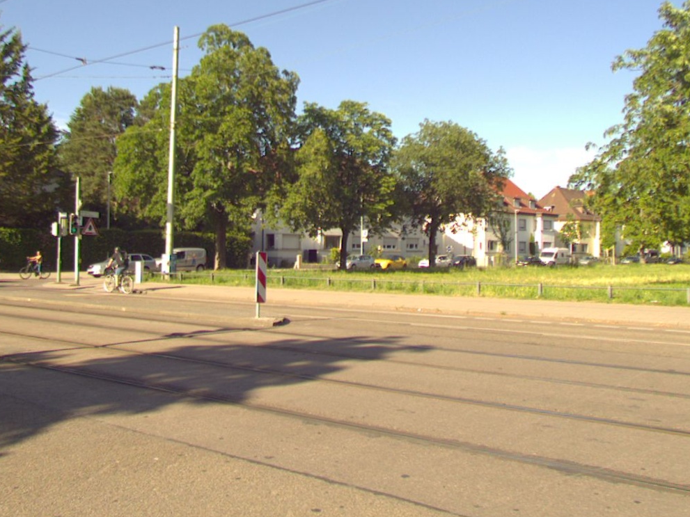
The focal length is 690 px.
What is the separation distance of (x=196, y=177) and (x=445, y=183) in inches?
772

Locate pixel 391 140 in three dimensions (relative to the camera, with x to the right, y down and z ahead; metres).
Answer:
(2.98, -7.47, 45.39)

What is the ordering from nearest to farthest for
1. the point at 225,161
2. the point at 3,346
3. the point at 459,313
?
the point at 3,346
the point at 459,313
the point at 225,161

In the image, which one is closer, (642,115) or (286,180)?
(642,115)

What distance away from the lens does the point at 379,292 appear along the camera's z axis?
2456 centimetres

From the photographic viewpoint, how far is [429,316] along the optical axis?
18144 millimetres

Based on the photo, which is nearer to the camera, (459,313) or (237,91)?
(459,313)

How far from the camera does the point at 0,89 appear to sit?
4355cm

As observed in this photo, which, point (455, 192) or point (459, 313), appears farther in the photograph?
point (455, 192)

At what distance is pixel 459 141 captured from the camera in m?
50.0

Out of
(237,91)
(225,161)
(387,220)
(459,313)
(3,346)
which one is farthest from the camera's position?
(387,220)

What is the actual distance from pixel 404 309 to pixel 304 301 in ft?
13.0

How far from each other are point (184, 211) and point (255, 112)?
9.72 meters

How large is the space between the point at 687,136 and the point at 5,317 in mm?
18027

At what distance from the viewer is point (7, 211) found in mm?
44594

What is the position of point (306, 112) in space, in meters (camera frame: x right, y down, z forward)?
(-2.48, -9.00, 43.59)

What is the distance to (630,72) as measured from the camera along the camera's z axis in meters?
21.4

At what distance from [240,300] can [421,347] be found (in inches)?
543

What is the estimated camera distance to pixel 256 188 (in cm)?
3559

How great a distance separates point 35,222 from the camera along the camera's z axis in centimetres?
4807

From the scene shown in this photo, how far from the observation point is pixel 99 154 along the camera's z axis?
70.0m

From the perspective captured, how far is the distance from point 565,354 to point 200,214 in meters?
25.9

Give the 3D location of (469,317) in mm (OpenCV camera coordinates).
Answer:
(3126, 1451, 18033)
